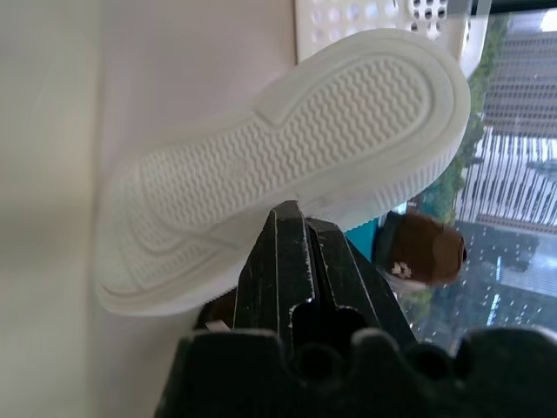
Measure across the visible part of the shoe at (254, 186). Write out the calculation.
Actual size: about 13.7 cm
Opposite edges: (94, 278), (460, 70)
Size in the image = sqrt((460 - 94)^2 + (278 - 70)^2) = 421 px
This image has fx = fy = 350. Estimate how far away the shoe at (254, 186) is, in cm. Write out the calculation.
Depth = focal length * actual size / size in the image = 350 * 13.7 / 421 = 11.4 cm
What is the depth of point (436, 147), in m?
0.104
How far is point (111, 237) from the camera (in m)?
0.121
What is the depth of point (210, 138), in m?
0.119
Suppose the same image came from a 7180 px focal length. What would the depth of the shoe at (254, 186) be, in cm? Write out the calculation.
Depth = focal length * actual size / size in the image = 7180 * 13.7 / 421 = 233.6 cm
